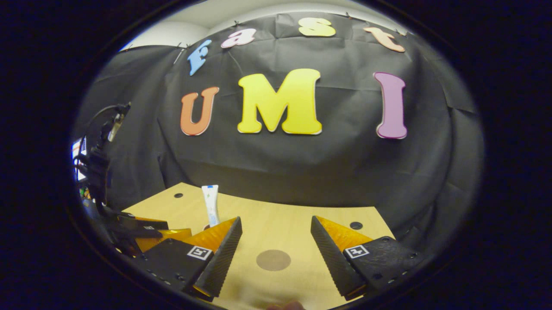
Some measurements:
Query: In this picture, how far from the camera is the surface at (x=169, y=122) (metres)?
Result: That's 0.741 m.
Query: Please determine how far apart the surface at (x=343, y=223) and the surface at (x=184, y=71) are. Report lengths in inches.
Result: Estimated: 55.4 in.
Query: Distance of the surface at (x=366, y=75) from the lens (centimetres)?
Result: The depth is 38.0 cm.
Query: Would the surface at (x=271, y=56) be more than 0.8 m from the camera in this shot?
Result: no
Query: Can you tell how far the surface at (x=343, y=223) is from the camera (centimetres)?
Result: I'd say 41.8 cm.
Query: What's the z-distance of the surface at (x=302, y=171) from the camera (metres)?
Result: 0.520 m from the camera.
